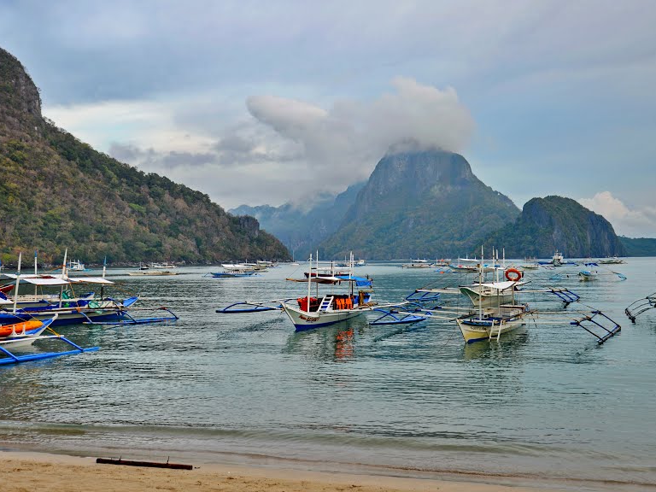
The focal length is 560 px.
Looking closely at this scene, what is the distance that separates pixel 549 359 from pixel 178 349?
67.4ft

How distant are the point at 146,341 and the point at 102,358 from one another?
20.8ft

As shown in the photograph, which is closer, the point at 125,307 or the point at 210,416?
the point at 210,416

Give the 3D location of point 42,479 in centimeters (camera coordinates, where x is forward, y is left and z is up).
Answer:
(1141, 569, -467)

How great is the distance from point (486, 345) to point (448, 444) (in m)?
17.9

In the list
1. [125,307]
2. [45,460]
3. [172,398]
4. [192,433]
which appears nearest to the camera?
[45,460]

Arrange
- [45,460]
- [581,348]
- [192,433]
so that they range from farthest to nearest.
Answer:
[581,348] → [192,433] → [45,460]

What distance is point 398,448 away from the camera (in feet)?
49.7

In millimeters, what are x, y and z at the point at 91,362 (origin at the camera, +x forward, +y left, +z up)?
(28717, 11875, -5884)

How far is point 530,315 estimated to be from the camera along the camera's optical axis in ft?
148

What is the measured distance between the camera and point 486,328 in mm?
33277

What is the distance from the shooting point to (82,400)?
20.9 m

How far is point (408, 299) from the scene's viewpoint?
2404 inches

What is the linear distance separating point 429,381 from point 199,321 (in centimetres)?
2798

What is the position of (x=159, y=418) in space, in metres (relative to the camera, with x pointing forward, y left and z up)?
(18.33, 5.43, -5.59)

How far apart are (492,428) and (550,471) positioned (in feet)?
11.2

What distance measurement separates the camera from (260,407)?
64.9 feet

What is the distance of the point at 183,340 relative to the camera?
36537 mm

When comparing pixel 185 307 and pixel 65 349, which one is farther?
pixel 185 307

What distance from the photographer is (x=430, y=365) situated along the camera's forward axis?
88.2ft

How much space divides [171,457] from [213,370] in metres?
12.5

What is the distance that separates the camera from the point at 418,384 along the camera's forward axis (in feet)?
74.5

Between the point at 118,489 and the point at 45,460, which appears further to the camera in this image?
the point at 45,460
